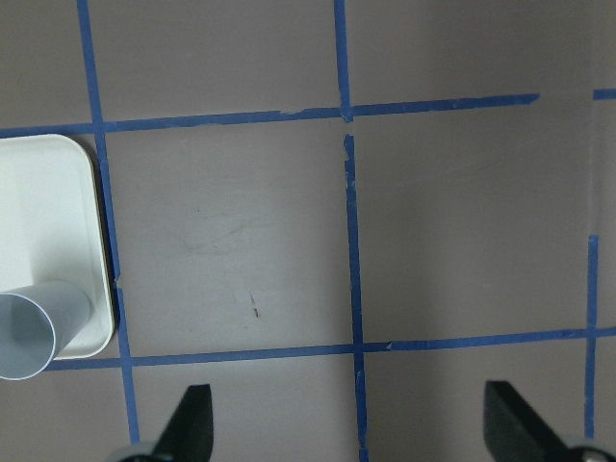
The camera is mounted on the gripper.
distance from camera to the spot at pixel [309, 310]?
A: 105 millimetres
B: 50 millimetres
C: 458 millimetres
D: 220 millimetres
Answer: C
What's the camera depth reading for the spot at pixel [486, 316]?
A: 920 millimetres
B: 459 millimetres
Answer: B
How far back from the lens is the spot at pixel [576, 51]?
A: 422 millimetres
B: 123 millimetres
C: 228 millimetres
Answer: A
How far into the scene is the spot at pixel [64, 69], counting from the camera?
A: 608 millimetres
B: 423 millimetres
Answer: B
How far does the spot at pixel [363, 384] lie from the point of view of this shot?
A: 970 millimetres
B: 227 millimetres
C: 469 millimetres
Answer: C
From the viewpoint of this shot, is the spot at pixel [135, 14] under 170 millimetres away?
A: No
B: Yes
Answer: A
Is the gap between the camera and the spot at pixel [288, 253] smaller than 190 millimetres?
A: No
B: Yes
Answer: A
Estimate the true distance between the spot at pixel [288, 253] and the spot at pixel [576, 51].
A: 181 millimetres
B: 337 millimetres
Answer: B
